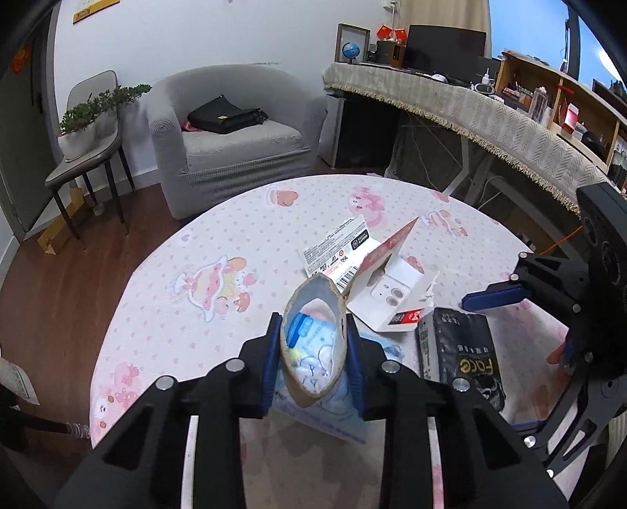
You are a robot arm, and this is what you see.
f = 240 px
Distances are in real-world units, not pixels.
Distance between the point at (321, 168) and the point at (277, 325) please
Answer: approx 147.7 cm
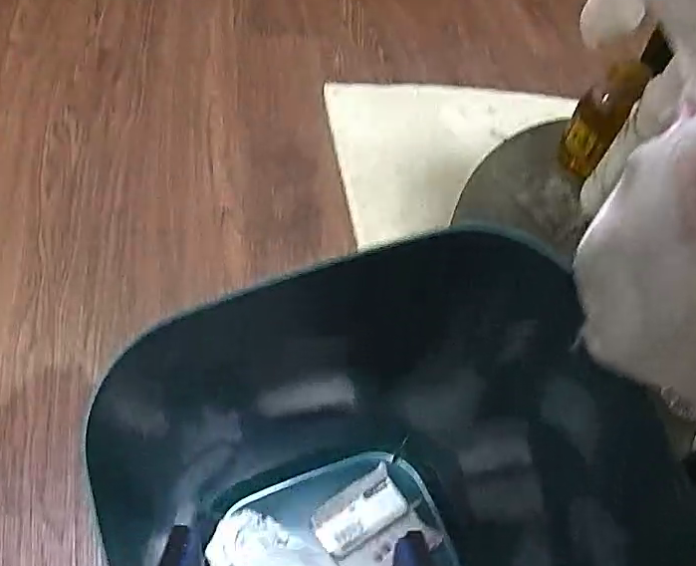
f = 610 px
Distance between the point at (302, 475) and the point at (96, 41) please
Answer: approx 64.4 cm
